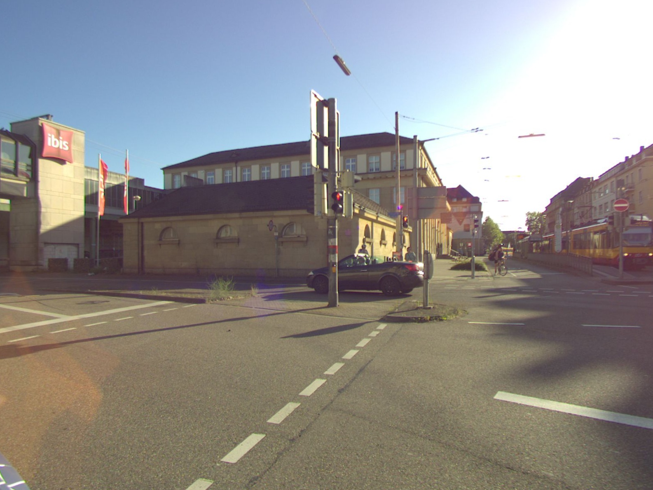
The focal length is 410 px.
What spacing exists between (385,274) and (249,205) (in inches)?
504

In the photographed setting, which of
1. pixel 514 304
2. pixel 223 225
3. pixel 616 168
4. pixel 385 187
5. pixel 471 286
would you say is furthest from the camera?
pixel 616 168

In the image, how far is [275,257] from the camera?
22.5 meters

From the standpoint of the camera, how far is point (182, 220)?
24.5 metres

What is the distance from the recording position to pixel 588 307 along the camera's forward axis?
9.66m

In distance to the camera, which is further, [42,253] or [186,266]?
[42,253]

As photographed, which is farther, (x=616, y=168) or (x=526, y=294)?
(x=616, y=168)

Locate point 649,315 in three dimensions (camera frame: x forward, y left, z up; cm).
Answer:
(845, -638, -136)

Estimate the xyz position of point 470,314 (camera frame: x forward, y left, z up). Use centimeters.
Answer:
(854, -294, -138)

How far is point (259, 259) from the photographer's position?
2296cm

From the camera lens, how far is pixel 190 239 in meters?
24.6

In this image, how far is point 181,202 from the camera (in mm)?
26425

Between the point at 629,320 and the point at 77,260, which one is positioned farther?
the point at 77,260

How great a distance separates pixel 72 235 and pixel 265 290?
81.7 ft

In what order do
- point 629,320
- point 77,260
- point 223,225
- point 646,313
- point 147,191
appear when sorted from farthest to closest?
1. point 147,191
2. point 77,260
3. point 223,225
4. point 646,313
5. point 629,320

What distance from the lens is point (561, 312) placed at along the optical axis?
8.87m

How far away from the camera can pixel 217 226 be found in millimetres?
23927

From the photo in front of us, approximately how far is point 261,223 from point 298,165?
2951 centimetres

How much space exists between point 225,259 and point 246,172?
32277 mm

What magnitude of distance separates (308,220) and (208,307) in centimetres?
1224

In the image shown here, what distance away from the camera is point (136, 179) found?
1911 inches

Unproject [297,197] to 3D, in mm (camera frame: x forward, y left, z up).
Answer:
(23075, 1645, 2621)

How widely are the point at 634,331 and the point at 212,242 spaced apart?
2079 cm
